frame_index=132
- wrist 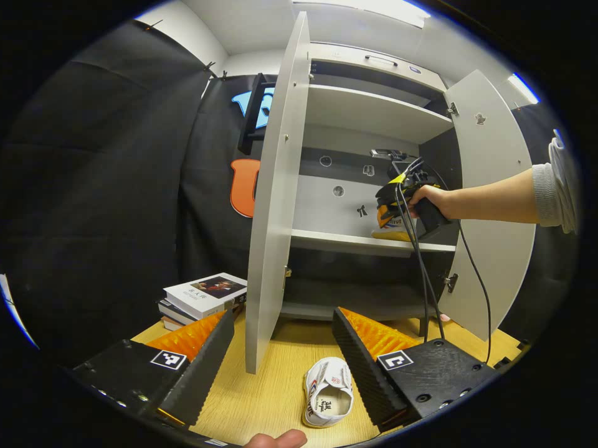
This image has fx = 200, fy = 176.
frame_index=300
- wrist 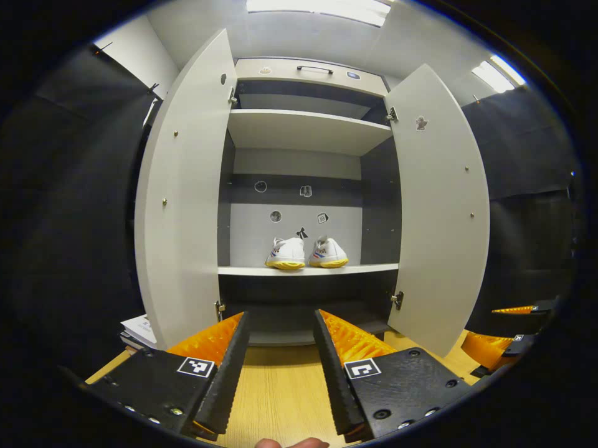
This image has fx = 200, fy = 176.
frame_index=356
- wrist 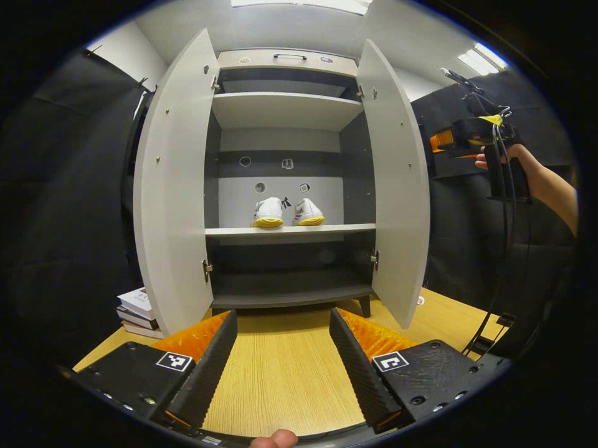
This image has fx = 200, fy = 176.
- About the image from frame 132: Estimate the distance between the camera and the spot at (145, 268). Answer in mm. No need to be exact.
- From where the picture was taken, the spot at (145, 268) is about 610 millimetres away.
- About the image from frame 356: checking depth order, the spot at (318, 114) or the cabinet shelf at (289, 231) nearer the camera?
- For the spot at (318, 114) versus the cabinet shelf at (289, 231), closer to the camera is the cabinet shelf at (289, 231).
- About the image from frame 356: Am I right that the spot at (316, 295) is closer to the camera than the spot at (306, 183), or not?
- yep
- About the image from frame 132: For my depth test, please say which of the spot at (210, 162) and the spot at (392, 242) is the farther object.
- Between the spot at (210, 162) and the spot at (392, 242), the more distant from the lens is the spot at (210, 162).
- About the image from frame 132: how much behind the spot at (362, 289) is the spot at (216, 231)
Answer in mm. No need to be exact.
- Along the optical axis, the spot at (216, 231) lies beyond the spot at (362, 289) by 211 millimetres.
